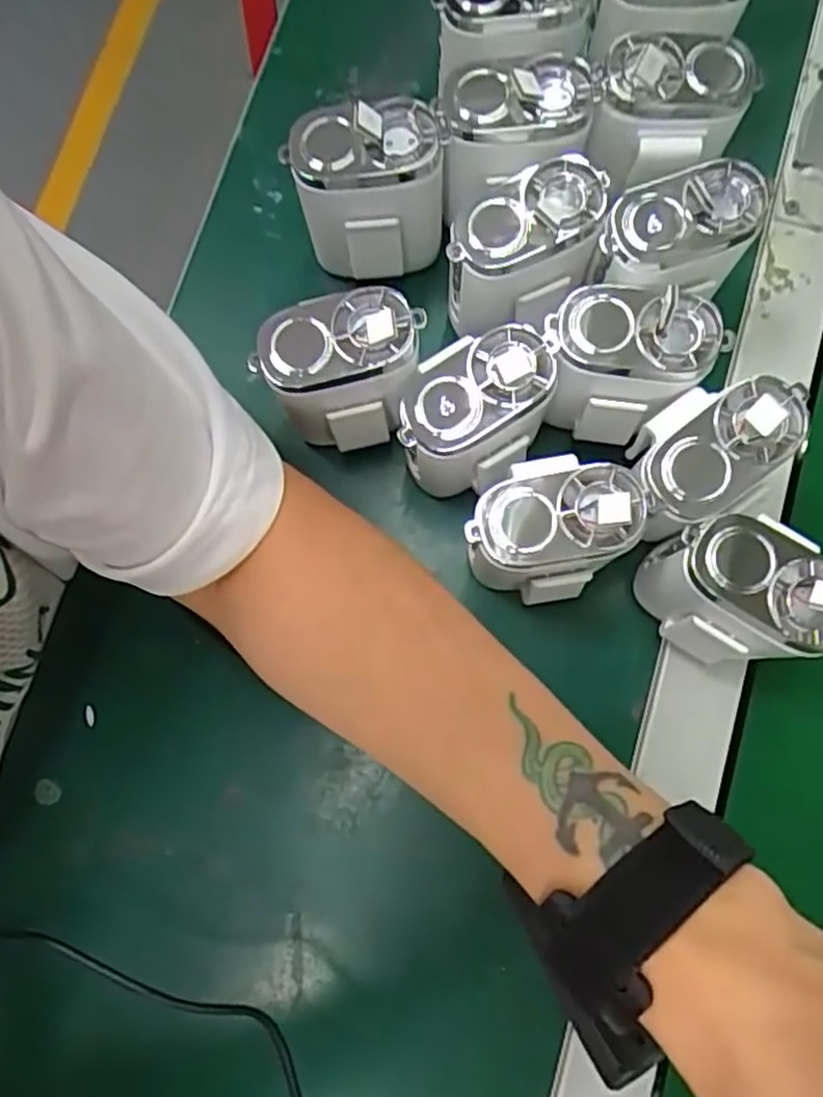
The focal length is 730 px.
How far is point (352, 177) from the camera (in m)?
0.33
